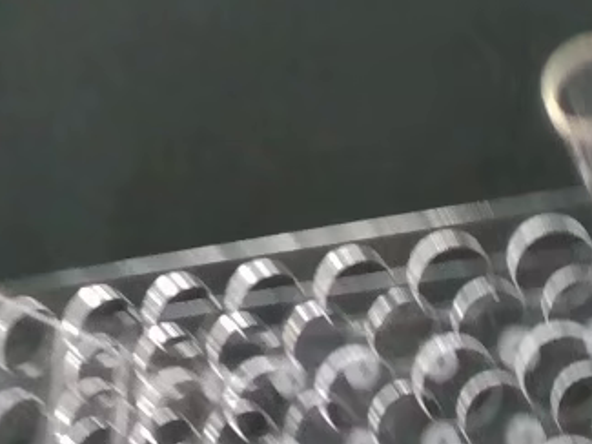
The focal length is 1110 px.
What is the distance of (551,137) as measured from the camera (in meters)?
0.33

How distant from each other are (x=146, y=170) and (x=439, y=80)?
0.11 metres

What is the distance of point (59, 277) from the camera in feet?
1.24

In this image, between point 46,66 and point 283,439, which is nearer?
point 283,439

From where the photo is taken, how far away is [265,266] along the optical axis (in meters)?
0.34

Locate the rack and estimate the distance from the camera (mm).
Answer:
(447, 406), 296 mm

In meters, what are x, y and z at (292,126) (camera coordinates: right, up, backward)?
(-0.001, 0.032, -0.367)

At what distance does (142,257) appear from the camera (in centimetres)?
37.3

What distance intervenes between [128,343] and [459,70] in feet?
0.44

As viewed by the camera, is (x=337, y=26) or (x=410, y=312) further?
(x=337, y=26)

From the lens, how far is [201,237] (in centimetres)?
36.6

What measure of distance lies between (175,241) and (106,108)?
0.06 m

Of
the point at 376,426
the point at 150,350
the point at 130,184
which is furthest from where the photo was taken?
the point at 130,184

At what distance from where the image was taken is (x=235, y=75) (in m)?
0.38

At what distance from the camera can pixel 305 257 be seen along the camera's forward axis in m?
0.33

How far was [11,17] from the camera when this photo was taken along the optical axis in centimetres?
43.8

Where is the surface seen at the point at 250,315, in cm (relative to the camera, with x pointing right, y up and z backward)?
(-1.4, -2.8, -33.2)
